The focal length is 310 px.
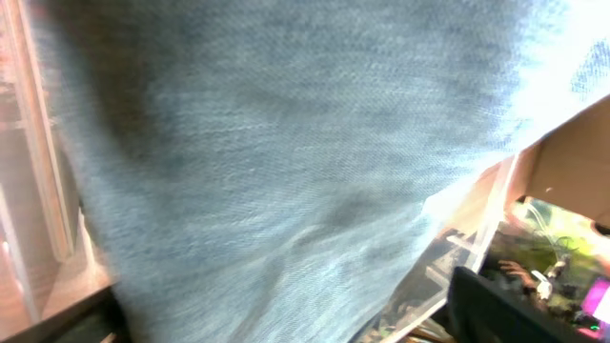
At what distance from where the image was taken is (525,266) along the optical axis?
197.0 centimetres

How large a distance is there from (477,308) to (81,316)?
0.09 meters

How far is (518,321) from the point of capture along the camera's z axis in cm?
6.4

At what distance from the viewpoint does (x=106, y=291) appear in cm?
6.7

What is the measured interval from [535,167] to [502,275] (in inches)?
40.58

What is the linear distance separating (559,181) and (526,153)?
0.537 feet

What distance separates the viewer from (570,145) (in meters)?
0.72

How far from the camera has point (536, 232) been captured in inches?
85.18

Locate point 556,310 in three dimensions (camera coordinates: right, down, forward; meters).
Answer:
(1.331, 0.735, 1.629)

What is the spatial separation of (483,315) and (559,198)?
0.91 metres

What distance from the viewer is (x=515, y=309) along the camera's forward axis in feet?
0.22

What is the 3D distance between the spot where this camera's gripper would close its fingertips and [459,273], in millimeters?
47

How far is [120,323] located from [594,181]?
3.109 feet

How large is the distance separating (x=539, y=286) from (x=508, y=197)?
132.7 centimetres

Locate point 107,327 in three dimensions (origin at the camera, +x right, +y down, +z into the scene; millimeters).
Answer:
(-46, 36, 71)

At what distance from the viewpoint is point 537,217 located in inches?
85.60

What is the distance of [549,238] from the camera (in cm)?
209.9

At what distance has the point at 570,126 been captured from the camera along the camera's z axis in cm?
71.0

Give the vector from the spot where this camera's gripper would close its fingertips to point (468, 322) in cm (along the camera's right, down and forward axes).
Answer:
(4.5, 0.7, -1.1)

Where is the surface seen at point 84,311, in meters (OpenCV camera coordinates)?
(-0.048, 0.030, 0.066)
